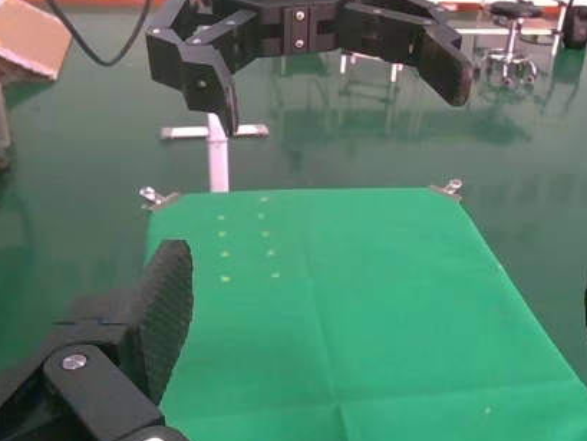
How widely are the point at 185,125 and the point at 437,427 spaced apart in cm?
217.7

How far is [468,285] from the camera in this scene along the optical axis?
967 millimetres

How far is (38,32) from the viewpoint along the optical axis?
3301 mm

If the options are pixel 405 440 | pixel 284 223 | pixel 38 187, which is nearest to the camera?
pixel 405 440

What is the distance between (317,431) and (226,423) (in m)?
0.111

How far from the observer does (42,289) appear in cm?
183.1

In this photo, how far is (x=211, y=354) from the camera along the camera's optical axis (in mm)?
857

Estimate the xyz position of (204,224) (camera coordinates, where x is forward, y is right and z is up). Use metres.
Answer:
(1.114, -0.152, -0.008)

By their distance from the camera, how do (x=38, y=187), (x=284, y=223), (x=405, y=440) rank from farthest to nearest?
(x=38, y=187)
(x=284, y=223)
(x=405, y=440)

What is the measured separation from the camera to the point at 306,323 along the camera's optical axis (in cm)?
90.7

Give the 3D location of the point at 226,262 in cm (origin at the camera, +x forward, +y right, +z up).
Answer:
(102.5, -10.6, -6.7)

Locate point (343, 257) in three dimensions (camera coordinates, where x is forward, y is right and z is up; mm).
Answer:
(1035, 85, -62)

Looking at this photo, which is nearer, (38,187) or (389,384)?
(389,384)

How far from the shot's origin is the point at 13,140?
103.48 inches

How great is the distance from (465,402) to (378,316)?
192mm

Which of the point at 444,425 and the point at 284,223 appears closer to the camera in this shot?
the point at 444,425

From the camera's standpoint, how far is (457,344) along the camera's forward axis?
85.9cm

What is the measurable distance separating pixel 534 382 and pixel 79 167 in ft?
6.667

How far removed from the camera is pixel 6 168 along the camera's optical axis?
2427 millimetres

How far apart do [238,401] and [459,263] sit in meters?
0.439

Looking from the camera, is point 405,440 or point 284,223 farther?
point 284,223

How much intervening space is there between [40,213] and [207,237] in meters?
1.286

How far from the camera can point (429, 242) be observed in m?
1.071
